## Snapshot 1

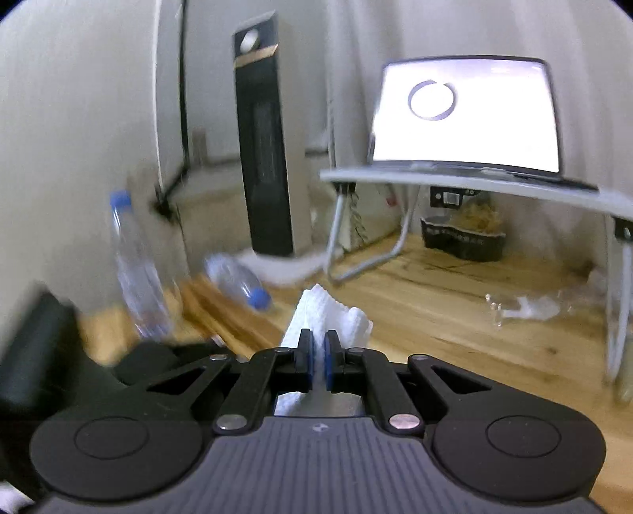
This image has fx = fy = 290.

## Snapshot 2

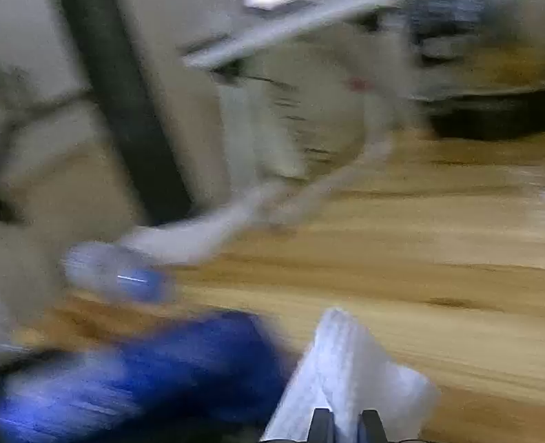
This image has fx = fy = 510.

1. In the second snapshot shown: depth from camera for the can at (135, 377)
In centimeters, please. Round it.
18
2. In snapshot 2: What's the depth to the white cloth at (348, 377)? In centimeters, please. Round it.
13
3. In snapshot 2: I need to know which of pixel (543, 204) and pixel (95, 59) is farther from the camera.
pixel (95, 59)
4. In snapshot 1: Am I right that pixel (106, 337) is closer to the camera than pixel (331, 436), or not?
no
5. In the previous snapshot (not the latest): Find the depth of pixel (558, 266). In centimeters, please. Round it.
50
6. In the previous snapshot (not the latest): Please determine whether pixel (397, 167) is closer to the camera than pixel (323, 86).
yes
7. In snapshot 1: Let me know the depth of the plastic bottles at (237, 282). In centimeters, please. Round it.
47
